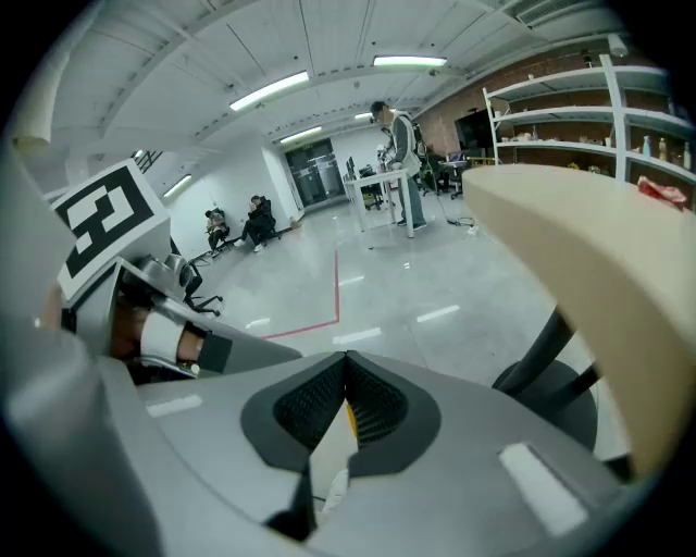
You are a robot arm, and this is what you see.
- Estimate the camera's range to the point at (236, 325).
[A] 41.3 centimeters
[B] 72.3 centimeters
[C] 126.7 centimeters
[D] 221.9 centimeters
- C
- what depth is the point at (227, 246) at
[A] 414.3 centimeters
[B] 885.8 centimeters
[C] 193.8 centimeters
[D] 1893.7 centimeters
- A
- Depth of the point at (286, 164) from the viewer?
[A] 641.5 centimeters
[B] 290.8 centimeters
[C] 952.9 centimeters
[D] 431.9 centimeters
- D
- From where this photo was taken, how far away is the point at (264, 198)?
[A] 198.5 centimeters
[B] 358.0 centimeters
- B
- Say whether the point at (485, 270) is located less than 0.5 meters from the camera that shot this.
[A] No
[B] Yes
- A
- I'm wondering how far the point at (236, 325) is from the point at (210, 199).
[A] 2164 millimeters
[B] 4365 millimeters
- B
